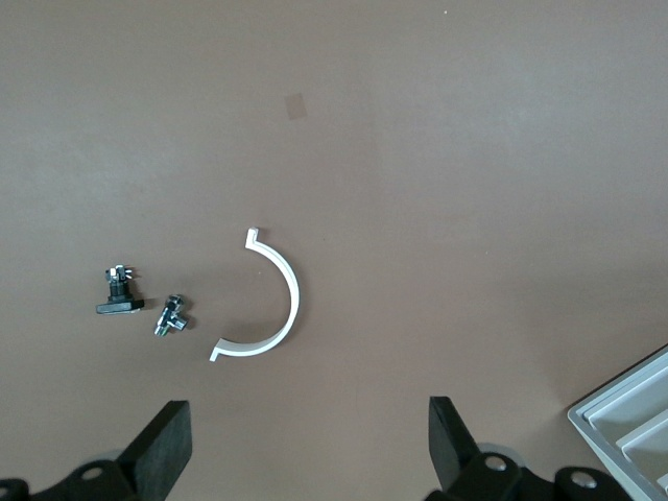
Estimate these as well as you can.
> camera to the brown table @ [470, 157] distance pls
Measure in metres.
0.520 meters
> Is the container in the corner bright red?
No, it is light grey.
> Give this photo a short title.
Small parts on a plain surface
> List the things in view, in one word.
fittings, arc, gripper, tray
